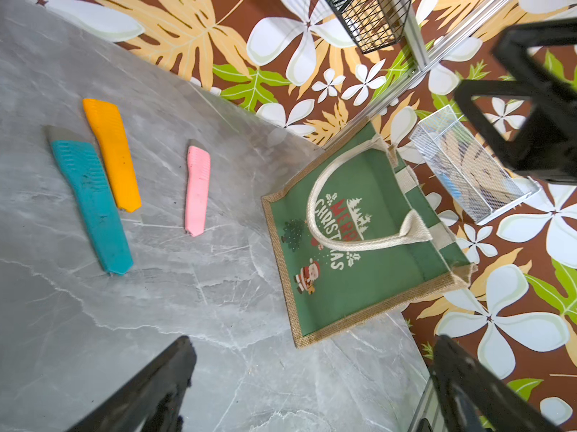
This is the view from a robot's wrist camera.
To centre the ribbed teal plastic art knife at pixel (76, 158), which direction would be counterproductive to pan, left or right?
right
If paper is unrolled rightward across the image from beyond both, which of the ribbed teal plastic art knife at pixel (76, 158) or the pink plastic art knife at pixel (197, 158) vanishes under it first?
the ribbed teal plastic art knife
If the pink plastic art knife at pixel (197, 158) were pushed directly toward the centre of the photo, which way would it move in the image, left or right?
right
